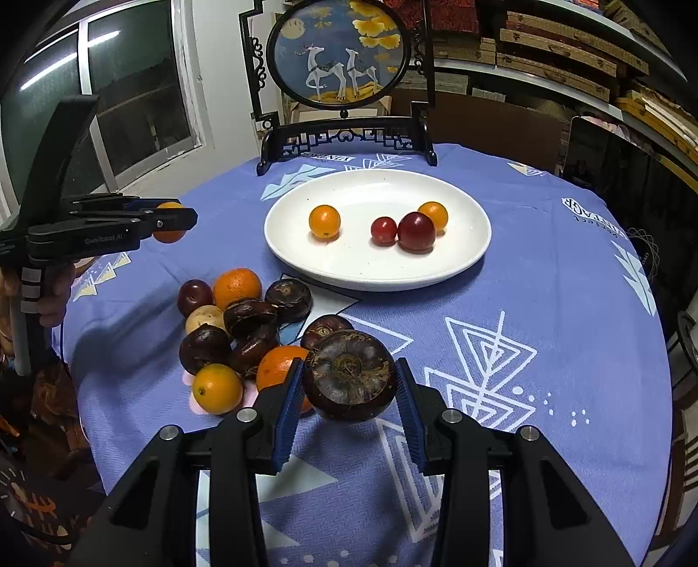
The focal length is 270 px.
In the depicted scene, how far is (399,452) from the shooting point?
0.143 metres

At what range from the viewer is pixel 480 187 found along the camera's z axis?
1.324 ft

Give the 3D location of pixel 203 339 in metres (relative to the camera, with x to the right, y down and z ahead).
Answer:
(-0.103, 0.030, 0.166)

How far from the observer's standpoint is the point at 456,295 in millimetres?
232

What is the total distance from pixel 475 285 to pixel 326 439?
7.47 inches

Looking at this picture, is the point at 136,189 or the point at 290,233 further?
the point at 136,189

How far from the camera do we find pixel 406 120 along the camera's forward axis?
1.615 ft

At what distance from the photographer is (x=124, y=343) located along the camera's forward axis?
0.212 metres

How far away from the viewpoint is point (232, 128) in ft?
3.838

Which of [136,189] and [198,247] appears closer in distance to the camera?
[198,247]

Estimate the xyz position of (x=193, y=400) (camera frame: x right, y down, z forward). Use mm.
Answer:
(-123, 80, 172)

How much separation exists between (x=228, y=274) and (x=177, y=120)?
1438 mm

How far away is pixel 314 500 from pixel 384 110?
4.618ft

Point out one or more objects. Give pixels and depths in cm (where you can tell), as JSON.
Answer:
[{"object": "dark red plum", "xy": [416, 230], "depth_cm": 25.2}, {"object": "white plate", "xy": [462, 257]}, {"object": "dark brown water chestnut", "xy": [350, 374]}, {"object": "window", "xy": [130, 96]}, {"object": "black stand", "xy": [344, 65], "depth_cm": 40.6}]

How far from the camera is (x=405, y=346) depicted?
20.0cm

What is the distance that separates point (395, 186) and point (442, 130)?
0.967m

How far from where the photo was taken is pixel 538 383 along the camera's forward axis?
0.161m

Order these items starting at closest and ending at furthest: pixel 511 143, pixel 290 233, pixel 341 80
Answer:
pixel 290 233 < pixel 341 80 < pixel 511 143
